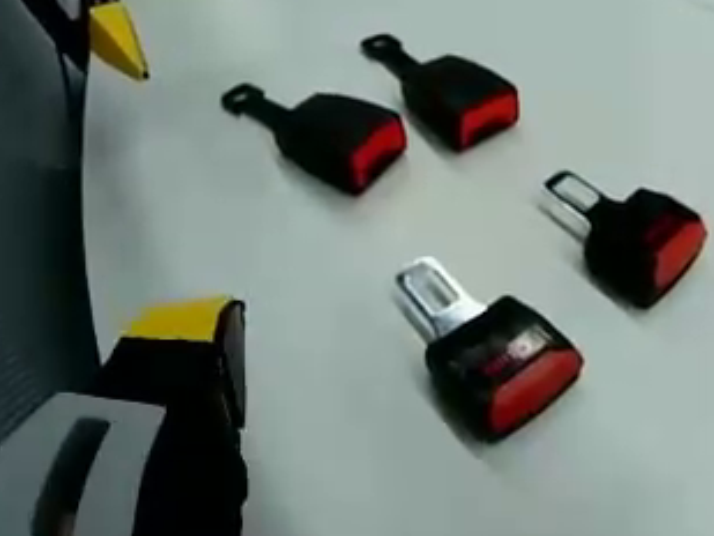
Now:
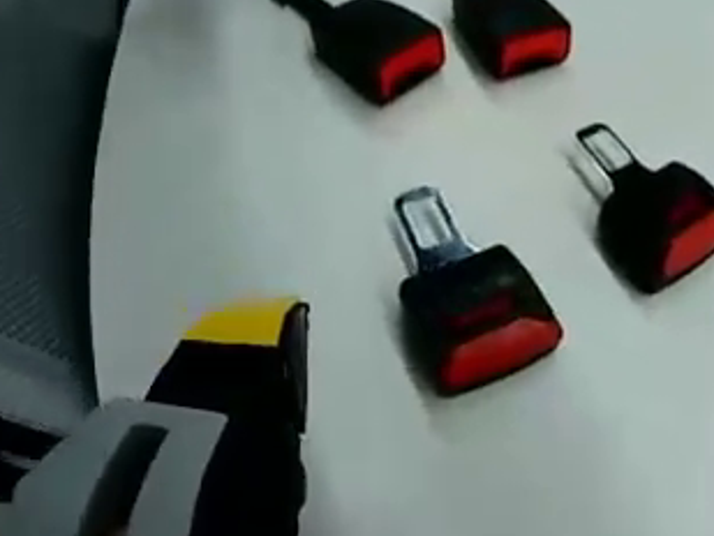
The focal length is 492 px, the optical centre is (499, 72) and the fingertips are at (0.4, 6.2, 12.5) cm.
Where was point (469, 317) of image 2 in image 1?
[495, 365]
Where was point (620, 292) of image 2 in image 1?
[619, 312]
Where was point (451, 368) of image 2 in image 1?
[492, 414]
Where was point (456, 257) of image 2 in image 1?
[467, 317]
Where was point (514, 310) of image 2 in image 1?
[534, 349]
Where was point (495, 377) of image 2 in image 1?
[534, 413]
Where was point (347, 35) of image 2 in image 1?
[310, 134]
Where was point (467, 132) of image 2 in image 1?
[444, 203]
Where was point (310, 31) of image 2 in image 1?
[273, 135]
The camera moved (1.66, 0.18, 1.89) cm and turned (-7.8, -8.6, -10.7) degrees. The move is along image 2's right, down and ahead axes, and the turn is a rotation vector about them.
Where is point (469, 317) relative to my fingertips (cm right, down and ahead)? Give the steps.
Match in image 1: (495, 365)
Lens distortion: too large to triangulate
Depth ≈ 15.6 cm
Right of the camera ≈ -1.1 cm
Down from the camera ≈ 8.5 cm
From the fingertips = (right, down, depth) − fingertips = (-1.1, 8.5, 15.6) − (0.4, 6.2, 12.5) = (-1.5, 2.3, 3.1) cm
Between the fingers? no
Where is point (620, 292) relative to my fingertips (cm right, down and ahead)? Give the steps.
Match in image 1: (619, 312)
Lens distortion: too large to triangulate
Depth ≈ 19.5 cm
Right of the camera ≈ 5.3 cm
Down from the camera ≈ 9.6 cm
From the fingertips = (right, down, depth) − fingertips = (5.3, 9.6, 19.5) − (0.4, 6.2, 12.5) = (4.9, 3.4, 7.0) cm
Between the fingers? no
